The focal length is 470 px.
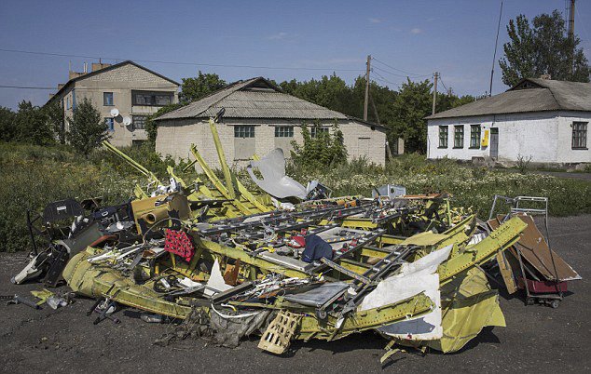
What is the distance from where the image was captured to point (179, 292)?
17.7ft

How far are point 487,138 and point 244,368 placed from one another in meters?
28.9

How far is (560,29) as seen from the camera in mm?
46531

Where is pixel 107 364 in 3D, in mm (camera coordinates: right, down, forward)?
(-1766, 1669, 4457)

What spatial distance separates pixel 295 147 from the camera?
72.8ft

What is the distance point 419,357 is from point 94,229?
15.7 ft

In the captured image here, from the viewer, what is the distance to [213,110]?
67.4ft

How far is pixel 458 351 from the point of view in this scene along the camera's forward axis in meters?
4.62

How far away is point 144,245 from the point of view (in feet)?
20.2

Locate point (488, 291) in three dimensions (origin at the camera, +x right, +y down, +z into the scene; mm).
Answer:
(1876, 1017, 4598)

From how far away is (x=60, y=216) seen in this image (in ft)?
23.0

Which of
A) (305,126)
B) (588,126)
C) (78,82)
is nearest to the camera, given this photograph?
(305,126)

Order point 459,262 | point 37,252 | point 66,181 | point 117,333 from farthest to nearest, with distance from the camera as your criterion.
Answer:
point 66,181, point 37,252, point 117,333, point 459,262

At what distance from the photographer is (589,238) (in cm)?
994

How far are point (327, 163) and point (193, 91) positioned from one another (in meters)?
22.5

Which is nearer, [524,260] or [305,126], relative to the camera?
[524,260]

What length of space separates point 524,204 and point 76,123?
24.2 m

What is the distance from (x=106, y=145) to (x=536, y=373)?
711cm

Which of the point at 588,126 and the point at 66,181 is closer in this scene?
the point at 66,181

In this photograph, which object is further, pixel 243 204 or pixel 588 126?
pixel 588 126

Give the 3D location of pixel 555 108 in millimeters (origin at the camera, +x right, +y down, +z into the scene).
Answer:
(14142, -4291, 25828)

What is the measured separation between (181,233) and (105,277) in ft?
3.74

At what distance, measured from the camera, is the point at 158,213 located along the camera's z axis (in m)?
6.49
